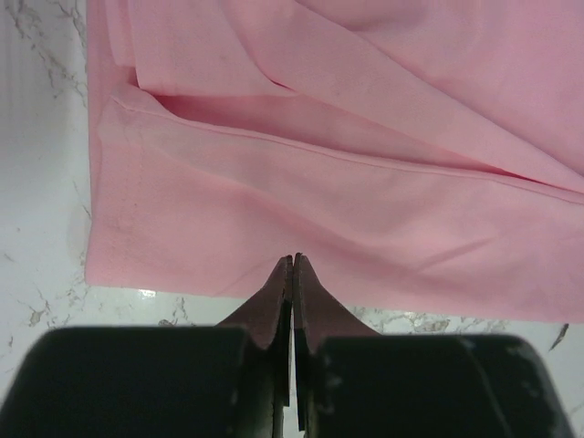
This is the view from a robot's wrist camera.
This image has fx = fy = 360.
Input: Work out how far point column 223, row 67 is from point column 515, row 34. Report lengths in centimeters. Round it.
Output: approx. 16cm
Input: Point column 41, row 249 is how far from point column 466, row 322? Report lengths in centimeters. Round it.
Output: approx. 28cm
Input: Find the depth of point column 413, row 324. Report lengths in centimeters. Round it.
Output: approx. 25cm
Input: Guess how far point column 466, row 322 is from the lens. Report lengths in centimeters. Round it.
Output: approx. 26cm
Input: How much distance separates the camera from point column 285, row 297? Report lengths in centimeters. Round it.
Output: approx. 10cm
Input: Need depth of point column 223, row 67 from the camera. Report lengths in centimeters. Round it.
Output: approx. 18cm
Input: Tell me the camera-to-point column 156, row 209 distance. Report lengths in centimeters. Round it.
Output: approx. 19cm
